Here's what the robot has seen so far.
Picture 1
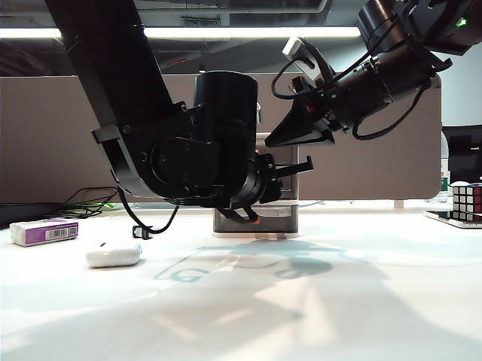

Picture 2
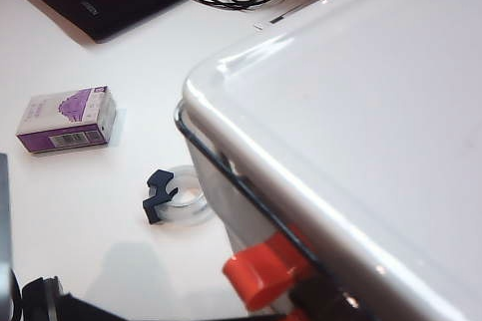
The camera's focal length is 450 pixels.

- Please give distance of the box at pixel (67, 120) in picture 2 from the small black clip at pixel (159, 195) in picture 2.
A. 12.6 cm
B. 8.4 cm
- A. 12.6 cm
